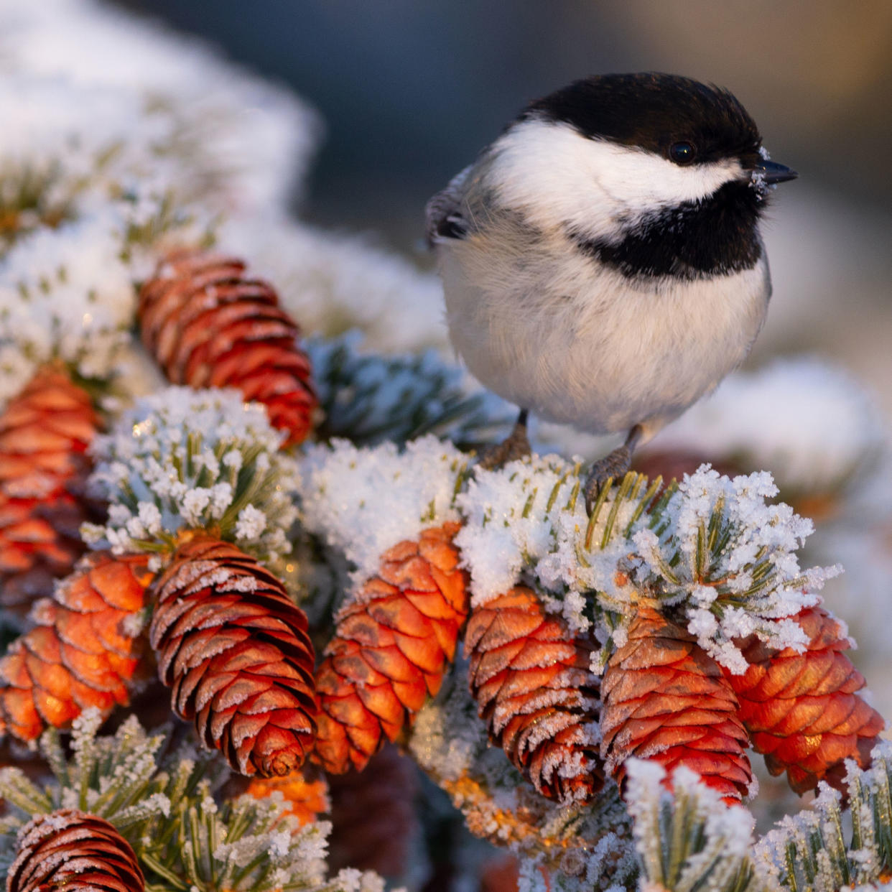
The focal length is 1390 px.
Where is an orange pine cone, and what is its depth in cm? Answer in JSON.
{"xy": [389, 648], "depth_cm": 19.4}
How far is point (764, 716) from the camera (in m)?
0.189
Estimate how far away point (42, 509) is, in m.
0.223
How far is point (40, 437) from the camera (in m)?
0.230
